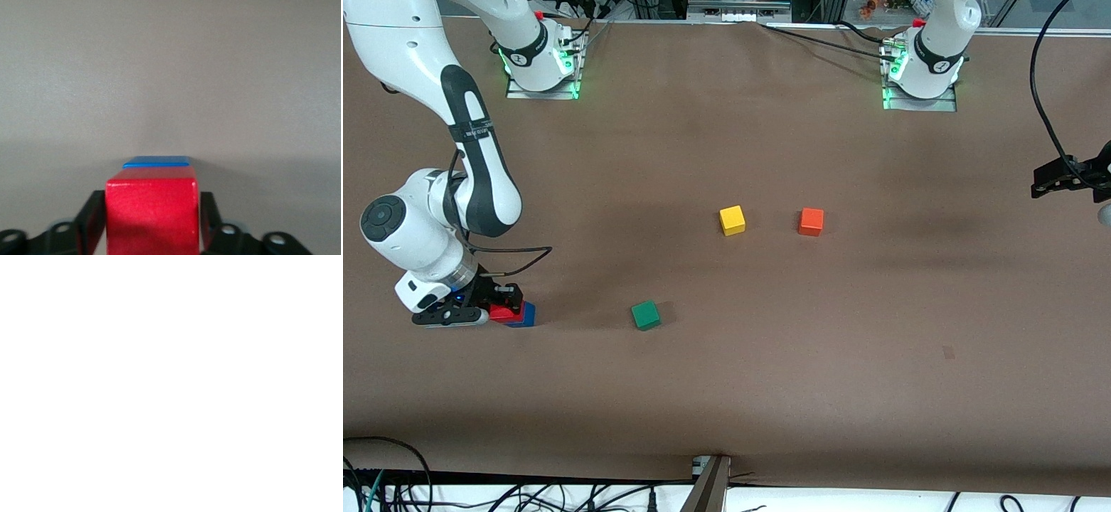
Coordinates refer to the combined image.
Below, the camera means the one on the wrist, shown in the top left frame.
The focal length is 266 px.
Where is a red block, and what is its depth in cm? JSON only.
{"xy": [152, 219], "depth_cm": 13.9}
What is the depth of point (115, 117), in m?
0.243
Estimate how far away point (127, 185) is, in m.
0.141
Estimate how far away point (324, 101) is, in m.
0.235
